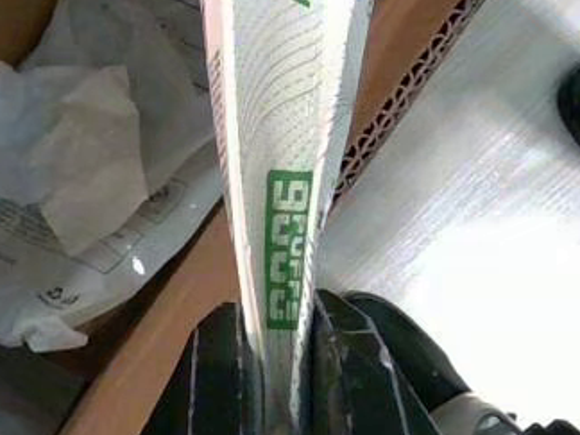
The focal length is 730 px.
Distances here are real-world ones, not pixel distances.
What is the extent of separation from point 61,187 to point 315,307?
1.045ft

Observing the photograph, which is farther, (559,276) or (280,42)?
(559,276)

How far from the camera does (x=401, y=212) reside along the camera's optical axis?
0.60 meters

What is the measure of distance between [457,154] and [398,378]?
0.54 m

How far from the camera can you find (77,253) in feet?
1.21

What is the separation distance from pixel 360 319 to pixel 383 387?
0.039 feet

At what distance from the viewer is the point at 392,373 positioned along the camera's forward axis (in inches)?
3.18

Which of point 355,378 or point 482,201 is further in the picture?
point 482,201

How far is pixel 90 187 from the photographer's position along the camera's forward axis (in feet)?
1.24

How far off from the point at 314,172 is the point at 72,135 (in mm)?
337

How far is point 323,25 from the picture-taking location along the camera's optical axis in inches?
2.83

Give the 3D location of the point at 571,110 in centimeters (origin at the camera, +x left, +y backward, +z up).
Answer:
(-21.3, -58.3, 8.1)

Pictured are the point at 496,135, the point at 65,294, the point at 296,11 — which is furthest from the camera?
the point at 496,135

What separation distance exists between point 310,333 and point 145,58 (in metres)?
0.34

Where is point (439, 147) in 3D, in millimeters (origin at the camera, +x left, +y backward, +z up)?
(-118, -599, 55)

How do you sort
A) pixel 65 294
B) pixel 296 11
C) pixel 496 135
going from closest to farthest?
pixel 296 11 < pixel 65 294 < pixel 496 135

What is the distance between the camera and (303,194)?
7.8cm

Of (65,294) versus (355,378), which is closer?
(355,378)

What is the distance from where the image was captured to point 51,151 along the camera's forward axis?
38.8 cm

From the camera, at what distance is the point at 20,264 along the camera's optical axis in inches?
14.64

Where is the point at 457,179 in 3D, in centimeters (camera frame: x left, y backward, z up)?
(-13.2, -60.0, 3.0)

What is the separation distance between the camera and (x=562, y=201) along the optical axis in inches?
23.86
